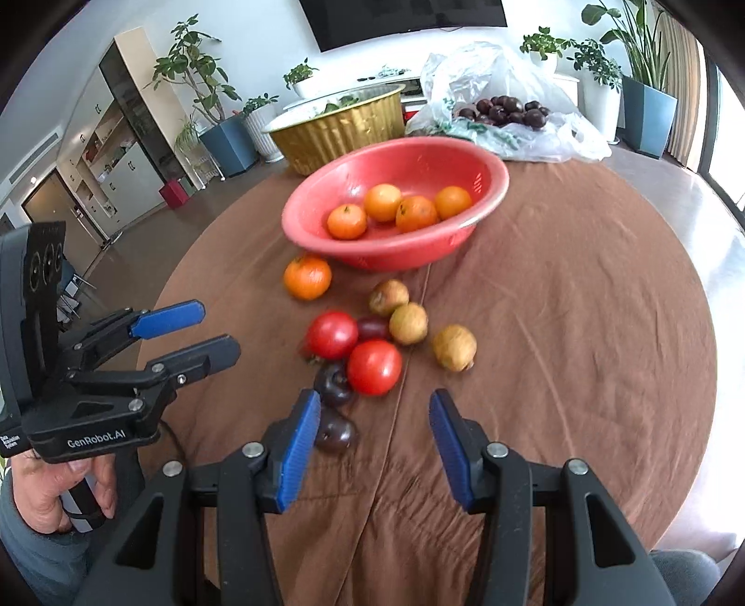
open gripper how much for the red tomato at (373, 367)?
0.031 meters.

Estimate how far from the lens the gold foil tub at (311, 140) is.
A: 0.132 meters
B: 0.208 meters
C: 0.084 meters
D: 0.327 meters
D

